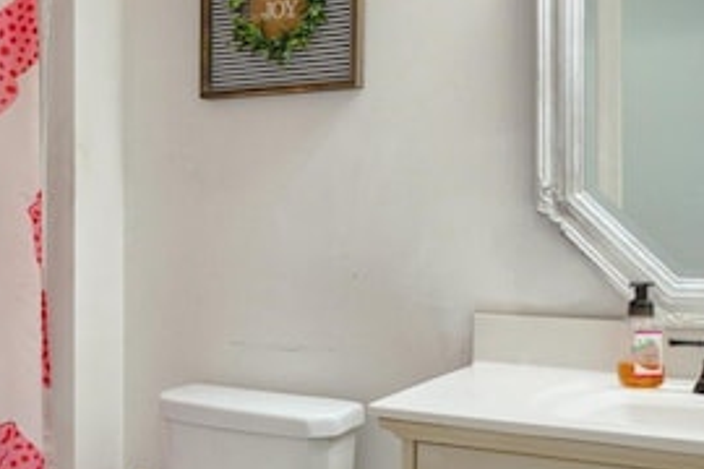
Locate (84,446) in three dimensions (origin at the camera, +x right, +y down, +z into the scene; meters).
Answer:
(-0.63, 0.50, 1.99)

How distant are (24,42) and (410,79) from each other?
2.86ft

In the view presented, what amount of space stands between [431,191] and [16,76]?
95 cm

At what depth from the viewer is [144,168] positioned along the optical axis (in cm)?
211

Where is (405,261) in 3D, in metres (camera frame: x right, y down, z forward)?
(0.11, 0.06, 1.84)

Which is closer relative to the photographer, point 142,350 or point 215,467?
point 215,467

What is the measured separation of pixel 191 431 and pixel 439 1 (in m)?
1.03

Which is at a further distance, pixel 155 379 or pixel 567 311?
pixel 155 379

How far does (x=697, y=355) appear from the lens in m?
1.60

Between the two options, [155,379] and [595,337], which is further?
[155,379]

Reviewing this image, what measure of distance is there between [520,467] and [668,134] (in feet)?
2.36

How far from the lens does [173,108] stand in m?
2.08

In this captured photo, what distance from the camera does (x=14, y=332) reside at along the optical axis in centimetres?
184

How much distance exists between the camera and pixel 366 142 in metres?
1.88

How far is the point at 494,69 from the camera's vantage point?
5.80ft

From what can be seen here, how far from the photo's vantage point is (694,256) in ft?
5.31

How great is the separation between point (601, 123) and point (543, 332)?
0.41 meters

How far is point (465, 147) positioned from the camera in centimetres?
179

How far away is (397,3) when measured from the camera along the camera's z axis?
1851 mm

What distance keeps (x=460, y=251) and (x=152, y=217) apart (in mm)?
780

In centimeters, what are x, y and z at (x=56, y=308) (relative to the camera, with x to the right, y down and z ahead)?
(-70, 18, 199)
